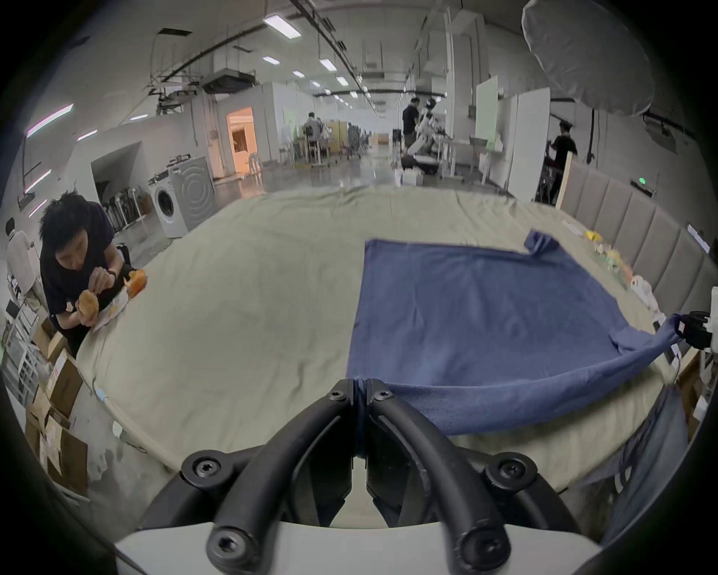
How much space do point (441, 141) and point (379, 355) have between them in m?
4.301

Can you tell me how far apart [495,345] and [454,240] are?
0.330 metres

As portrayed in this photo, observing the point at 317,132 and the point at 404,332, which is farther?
the point at 317,132

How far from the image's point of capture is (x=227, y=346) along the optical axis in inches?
11.38

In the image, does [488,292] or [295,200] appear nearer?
[488,292]

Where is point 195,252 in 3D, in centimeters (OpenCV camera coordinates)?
(-52.9, -11.7, 55.2)

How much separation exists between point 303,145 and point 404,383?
21.984 ft

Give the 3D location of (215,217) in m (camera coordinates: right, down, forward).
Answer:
(-0.690, -0.338, 0.835)

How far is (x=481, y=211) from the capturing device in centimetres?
71.3

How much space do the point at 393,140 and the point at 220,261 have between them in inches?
259.25

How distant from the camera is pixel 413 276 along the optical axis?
409 millimetres

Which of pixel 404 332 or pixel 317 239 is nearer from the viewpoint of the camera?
pixel 404 332

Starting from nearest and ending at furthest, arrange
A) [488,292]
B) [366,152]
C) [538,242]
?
[488,292]
[538,242]
[366,152]

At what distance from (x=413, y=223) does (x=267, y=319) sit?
0.483m

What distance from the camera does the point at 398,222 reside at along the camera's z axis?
61.2 centimetres

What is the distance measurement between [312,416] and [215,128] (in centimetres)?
811.7

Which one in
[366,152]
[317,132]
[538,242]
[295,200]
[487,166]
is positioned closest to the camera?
[538,242]

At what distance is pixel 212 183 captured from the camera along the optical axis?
6.449 feet

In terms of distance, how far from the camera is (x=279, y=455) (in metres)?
0.049

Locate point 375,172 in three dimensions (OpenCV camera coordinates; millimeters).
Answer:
(315, -2302, 3817)

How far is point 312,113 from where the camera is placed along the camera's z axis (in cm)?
491.9

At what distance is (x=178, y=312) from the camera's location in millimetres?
345

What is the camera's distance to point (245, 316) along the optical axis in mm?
339
